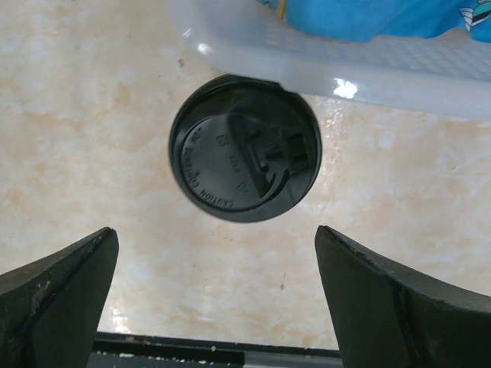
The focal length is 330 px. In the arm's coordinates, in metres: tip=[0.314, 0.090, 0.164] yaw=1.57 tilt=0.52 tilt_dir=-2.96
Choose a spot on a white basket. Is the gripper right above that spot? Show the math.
White basket: at (449, 74)
Spot straight below the gripper: (226, 191)
Gap right in the picture ~ 0.109 m
Gap up in the picture ~ 0.067 m
Picture right, in the arm's axes = (cos(yaw), sin(yaw)) = (cos(1.57), sin(1.57)) = (0.001, 1.000)
Picture up, in the arm's axes = (-sin(yaw), cos(yaw)) = (-1.000, 0.001)
Move = gap right * picture right + gap up * picture up = 0.109 * (0.001, 1.000) + 0.067 * (-1.000, 0.001) = (-0.067, 0.109) m
New position = tip + move = (0.314, 0.090) + (-0.067, 0.109) = (0.247, 0.199) m
Distance to move = sqrt((-0.067)**2 + 0.109**2) = 0.128 m
Lined up (within 0.02 m)? 0.128 >= 0.02, so no
